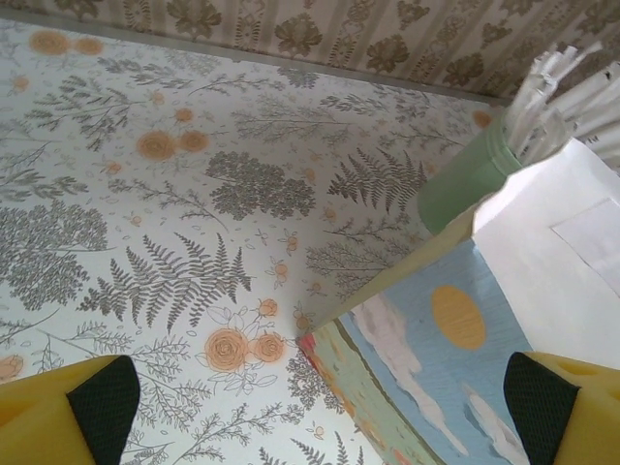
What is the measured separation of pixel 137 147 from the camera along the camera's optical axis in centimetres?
41.8

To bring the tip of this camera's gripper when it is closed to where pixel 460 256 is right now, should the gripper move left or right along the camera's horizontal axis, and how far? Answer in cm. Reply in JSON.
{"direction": "right", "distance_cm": 5.9}

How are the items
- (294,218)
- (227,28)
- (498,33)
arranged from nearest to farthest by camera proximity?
(294,218), (227,28), (498,33)

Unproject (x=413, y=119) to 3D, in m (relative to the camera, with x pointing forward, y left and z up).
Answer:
(0.567, -0.150, 0.171)

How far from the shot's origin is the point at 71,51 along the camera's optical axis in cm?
44.3

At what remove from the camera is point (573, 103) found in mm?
364

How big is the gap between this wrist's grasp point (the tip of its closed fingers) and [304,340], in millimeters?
273

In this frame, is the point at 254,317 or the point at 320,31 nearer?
the point at 254,317

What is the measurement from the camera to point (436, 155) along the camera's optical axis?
1.806 ft

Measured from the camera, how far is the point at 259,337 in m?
0.374

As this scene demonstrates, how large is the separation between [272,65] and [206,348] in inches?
15.49

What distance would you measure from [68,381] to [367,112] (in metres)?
0.527

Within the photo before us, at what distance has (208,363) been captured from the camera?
35.1 centimetres

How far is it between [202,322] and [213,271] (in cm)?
5.2

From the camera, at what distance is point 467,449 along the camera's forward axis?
213mm

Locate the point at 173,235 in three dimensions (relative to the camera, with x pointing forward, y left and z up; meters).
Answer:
(0.390, 0.144, -0.003)

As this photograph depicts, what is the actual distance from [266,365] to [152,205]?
0.203 metres

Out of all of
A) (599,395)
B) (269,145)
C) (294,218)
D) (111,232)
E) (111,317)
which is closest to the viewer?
(599,395)

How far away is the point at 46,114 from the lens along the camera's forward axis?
40.2 centimetres

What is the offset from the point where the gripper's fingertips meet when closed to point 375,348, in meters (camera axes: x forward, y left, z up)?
(0.152, -0.039, -0.041)

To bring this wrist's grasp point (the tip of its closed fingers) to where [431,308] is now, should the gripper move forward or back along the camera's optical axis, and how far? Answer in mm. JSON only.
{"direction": "forward", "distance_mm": 88}

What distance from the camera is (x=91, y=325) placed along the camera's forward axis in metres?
0.335

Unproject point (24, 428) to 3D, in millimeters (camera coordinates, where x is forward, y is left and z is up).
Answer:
(61, 47, -32)

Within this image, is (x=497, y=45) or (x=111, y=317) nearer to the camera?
(x=111, y=317)

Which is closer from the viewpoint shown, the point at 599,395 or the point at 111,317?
the point at 599,395

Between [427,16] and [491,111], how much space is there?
203 millimetres

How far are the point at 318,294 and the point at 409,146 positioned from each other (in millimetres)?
267
